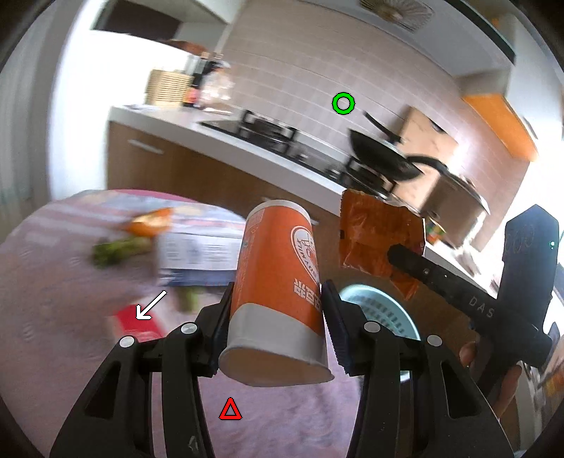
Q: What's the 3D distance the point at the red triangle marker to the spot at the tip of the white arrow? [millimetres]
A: Going straight from the point at the red triangle marker to the spot at the tip of the white arrow covers 129 mm.
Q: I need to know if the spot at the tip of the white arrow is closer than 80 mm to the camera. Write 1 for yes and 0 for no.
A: 0
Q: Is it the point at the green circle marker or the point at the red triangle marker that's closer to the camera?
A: From the camera's viewpoint, the closer of the point at the green circle marker and the point at the red triangle marker is the point at the red triangle marker.
